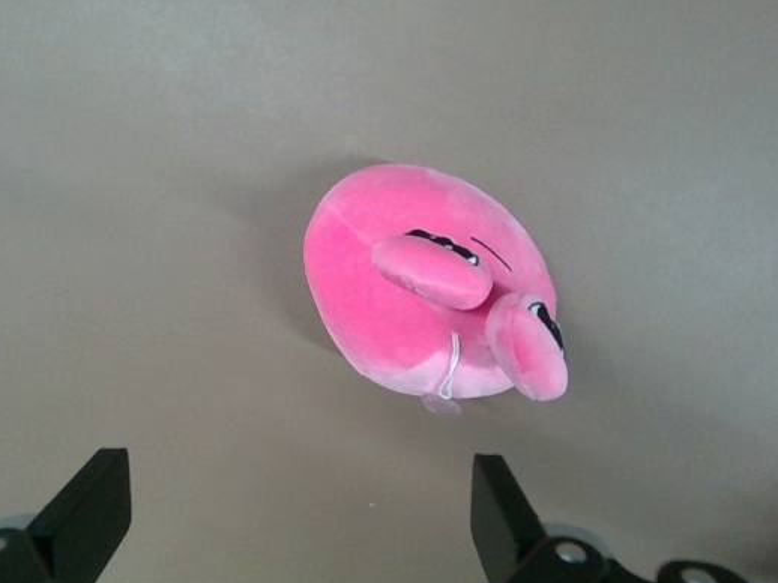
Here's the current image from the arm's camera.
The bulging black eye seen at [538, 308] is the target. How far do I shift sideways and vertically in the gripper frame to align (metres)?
0.117 m right, 0.028 m up
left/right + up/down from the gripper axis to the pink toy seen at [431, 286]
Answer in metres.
0.056 m right, 0.043 m up
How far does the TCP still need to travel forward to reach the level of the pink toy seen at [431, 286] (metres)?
0.125 m
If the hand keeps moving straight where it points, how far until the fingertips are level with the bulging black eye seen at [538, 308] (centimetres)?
14.9 cm
